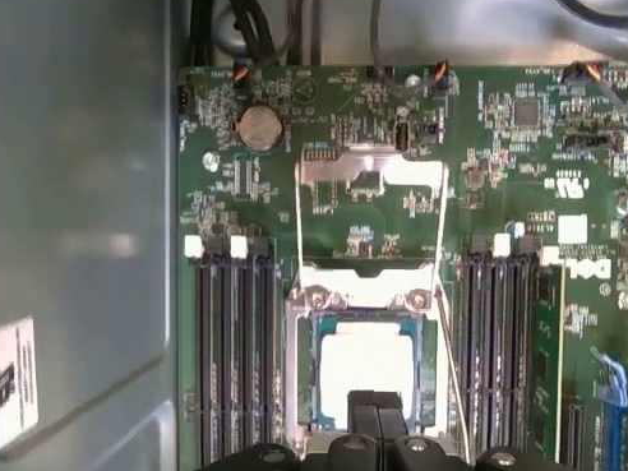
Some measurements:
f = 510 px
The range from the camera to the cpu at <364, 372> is 0.226 meters.
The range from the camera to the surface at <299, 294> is 0.233 meters.
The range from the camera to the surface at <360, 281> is 0.225 meters.
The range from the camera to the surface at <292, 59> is 0.249 meters.
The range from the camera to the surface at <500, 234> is 0.229 meters.
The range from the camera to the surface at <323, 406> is 0.228 meters.
